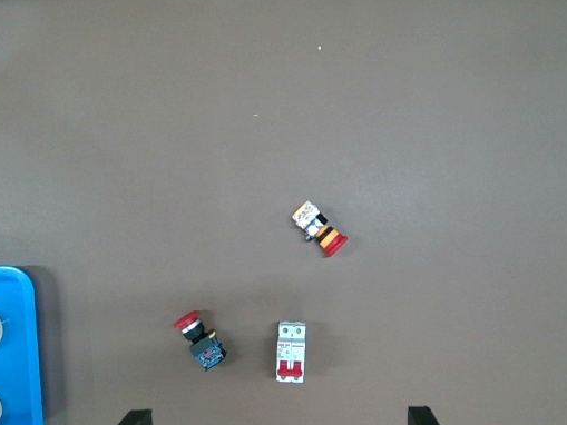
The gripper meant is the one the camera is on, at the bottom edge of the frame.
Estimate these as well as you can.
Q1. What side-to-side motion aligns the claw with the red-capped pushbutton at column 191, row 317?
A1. Looks like 14.4 cm left.

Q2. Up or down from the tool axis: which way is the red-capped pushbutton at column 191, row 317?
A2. You'd move down.

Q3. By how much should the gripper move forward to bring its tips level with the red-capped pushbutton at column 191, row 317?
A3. Around 41.4 cm forward.

